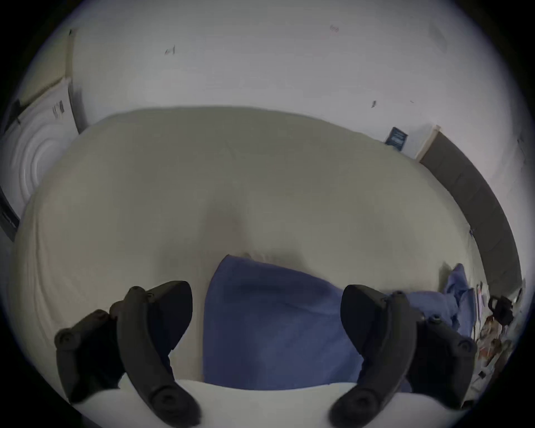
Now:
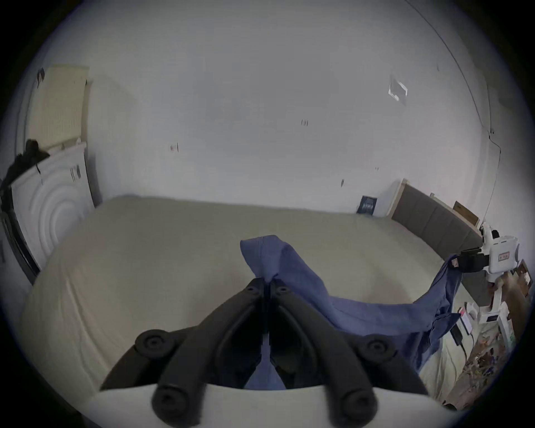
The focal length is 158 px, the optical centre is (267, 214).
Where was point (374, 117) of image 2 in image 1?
[412, 49]
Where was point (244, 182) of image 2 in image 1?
[256, 81]
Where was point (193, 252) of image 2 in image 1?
[179, 146]
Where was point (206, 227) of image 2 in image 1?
[202, 123]
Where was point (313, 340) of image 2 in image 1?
on the gripper
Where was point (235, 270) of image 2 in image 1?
[239, 165]
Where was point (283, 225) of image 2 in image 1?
[307, 129]
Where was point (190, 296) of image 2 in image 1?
[159, 203]
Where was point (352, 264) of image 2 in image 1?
[395, 188]
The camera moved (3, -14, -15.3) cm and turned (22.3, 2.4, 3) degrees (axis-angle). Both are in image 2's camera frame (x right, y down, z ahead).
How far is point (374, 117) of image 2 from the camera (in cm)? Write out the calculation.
In image 1: (412, 49)
Lens distortion: too large to triangulate
Estimated depth ≈ 72.7 cm
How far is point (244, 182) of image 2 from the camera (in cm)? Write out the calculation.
In image 1: (256, 81)
Lens distortion: too large to triangulate
Estimated depth ≈ 81.4 cm
